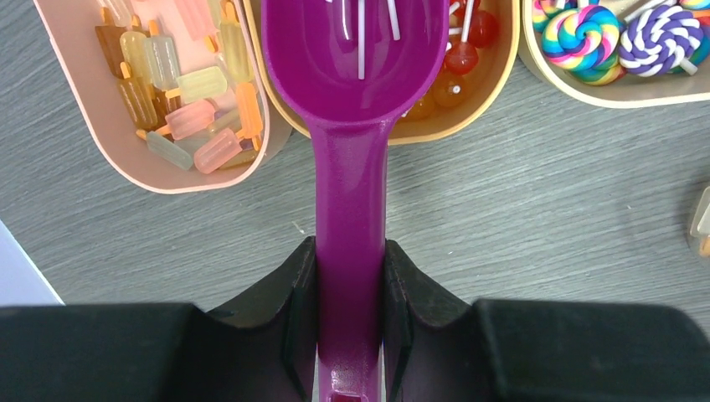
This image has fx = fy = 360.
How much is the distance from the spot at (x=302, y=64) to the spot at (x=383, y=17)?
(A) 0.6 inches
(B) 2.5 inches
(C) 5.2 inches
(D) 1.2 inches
(D)
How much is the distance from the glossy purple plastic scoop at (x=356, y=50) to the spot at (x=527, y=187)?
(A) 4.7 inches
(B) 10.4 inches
(A)
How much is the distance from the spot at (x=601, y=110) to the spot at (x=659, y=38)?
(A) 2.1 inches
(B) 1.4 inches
(B)
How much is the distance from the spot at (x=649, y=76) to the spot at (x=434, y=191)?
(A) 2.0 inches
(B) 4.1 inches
(B)
